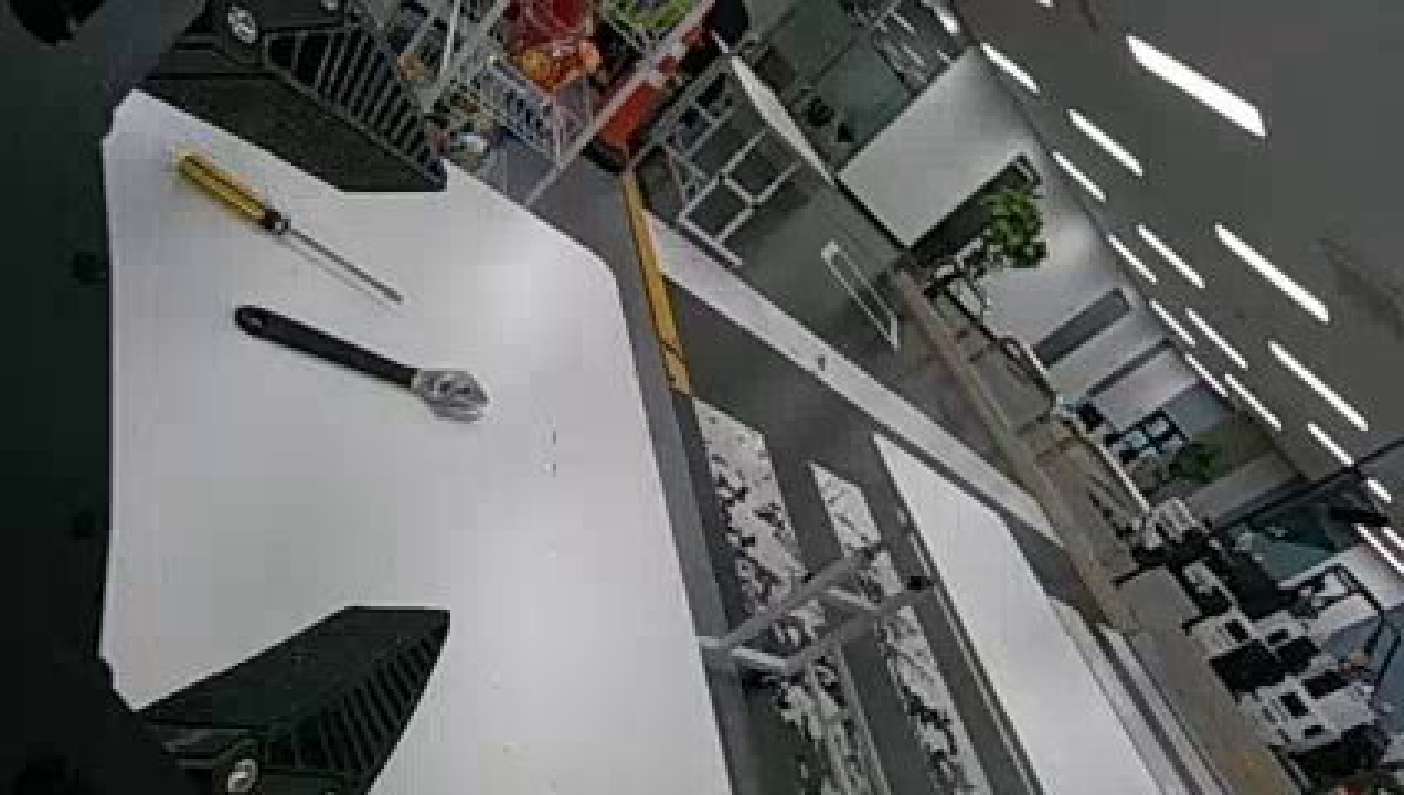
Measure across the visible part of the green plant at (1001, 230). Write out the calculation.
True size ≈ 71.4 cm
Opposite edges: (995, 195), (1008, 266)
Size in the image = √((1008 - 995)² + (266 - 195)²) = 72 px
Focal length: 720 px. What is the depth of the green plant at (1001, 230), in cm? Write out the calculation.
Distance = focal length × true size / size in the image = 720 × 71.4 / 72 = 714.0 cm
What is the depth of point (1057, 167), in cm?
695.1
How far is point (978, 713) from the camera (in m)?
2.78
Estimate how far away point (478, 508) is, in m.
0.55
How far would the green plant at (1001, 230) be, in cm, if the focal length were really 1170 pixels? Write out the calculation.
Distance = focal length × true size / size in the image = 1170 × 71.4 / 72 = 1160.2 cm
